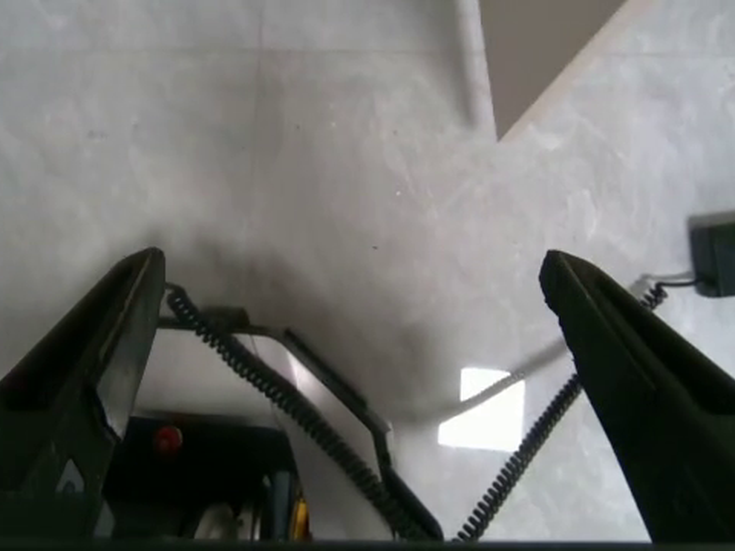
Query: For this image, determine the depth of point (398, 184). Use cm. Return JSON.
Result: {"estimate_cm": 72}
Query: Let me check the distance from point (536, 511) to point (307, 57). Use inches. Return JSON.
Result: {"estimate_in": 29}
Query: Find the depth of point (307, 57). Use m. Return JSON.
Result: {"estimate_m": 0.72}
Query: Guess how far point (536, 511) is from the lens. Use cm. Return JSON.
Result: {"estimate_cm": 73}
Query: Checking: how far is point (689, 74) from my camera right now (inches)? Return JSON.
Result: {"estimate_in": 28}
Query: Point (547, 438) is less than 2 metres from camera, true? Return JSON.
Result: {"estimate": true}
